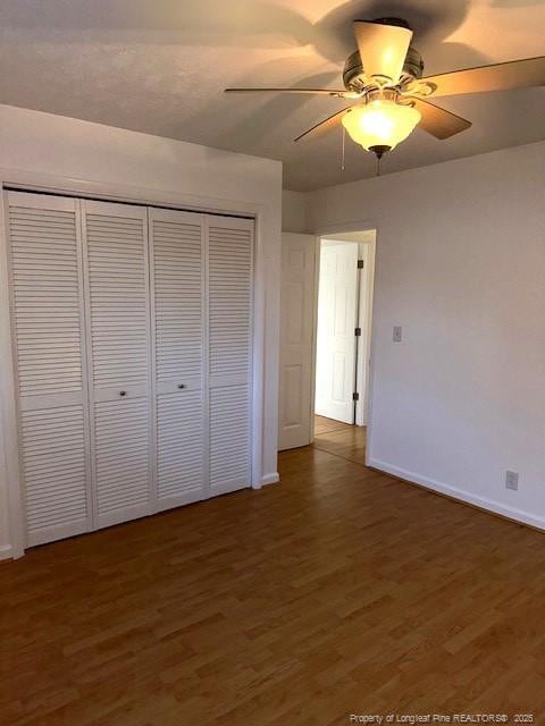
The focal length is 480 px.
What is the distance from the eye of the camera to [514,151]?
9.94ft

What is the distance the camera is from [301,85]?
215 cm

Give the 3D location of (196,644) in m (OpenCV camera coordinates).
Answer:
(-0.32, 1.18, 2.03)

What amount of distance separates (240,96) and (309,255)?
231cm

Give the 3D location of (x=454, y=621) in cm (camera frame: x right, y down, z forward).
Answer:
(82, 117, 219)

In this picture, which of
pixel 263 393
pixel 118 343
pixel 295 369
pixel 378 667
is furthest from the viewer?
pixel 295 369

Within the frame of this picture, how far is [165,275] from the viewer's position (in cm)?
307

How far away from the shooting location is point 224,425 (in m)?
3.50

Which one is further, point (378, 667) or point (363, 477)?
point (363, 477)

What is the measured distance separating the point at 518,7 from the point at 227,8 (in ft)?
3.05

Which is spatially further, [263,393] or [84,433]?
[263,393]

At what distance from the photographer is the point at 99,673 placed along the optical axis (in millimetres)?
1880

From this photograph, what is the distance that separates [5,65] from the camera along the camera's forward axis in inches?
78.7

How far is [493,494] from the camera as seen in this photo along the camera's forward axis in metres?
3.29

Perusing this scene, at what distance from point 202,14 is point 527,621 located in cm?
278

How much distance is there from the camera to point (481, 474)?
3336 mm

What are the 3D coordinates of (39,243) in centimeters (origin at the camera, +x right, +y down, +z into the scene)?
(-126, -65, 263)

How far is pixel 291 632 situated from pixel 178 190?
2.53m

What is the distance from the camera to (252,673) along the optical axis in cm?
188

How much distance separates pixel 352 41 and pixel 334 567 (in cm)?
243

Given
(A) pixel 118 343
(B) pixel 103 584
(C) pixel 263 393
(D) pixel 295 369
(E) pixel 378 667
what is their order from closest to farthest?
(E) pixel 378 667, (B) pixel 103 584, (A) pixel 118 343, (C) pixel 263 393, (D) pixel 295 369

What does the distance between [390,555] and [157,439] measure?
1601mm

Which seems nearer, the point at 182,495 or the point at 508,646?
the point at 508,646
